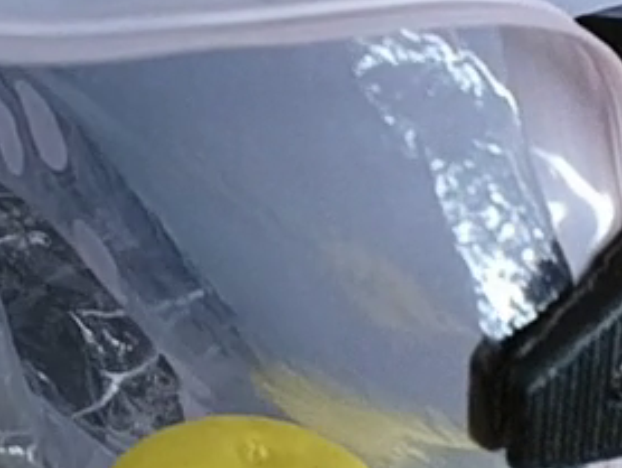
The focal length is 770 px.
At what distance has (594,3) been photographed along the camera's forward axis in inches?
18.50

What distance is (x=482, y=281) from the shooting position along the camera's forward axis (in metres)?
0.09

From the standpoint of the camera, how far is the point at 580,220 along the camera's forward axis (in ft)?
0.30

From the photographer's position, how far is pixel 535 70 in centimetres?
8.4

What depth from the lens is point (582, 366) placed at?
0.09 meters

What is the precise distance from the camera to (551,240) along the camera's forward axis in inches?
3.59

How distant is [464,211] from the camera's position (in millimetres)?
88

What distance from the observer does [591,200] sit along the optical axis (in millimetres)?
92

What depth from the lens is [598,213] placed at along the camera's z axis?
93mm
